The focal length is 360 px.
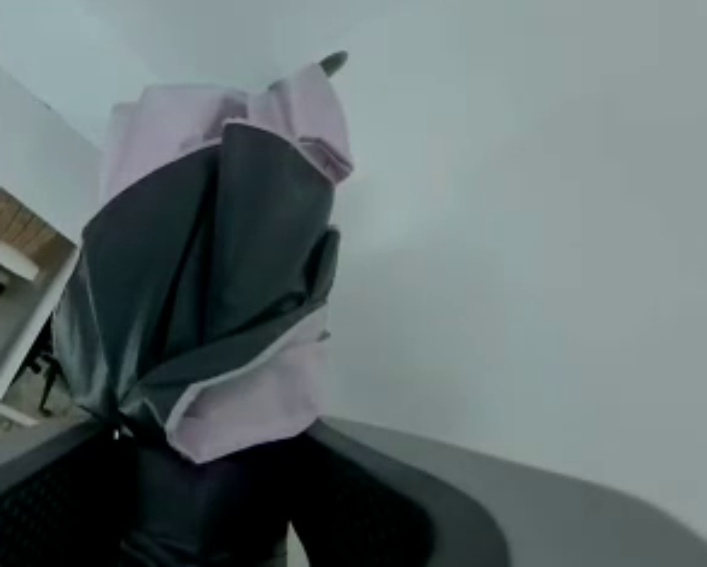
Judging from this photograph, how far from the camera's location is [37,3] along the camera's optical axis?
298 mm

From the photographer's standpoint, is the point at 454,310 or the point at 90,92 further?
the point at 90,92

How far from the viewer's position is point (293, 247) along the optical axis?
3.86 inches

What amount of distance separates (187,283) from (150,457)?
0.162 ft

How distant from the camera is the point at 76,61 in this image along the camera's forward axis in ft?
1.179

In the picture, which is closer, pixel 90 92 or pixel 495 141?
pixel 495 141

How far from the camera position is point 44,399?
6.447 ft

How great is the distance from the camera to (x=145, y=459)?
0.273 feet

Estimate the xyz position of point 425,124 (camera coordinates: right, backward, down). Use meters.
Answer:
(0.055, -0.254, -0.108)

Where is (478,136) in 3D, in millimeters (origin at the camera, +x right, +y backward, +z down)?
(79, -221, -85)

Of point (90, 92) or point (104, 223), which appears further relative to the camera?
point (90, 92)

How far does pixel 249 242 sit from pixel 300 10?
467 mm

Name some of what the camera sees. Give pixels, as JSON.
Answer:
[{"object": "folded umbrella", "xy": [208, 247]}]

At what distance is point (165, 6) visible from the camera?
385 millimetres

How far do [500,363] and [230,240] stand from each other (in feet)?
0.379

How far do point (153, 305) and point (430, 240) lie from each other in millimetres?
151

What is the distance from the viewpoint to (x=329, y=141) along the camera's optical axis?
102 millimetres

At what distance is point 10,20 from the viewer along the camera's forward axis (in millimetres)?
266
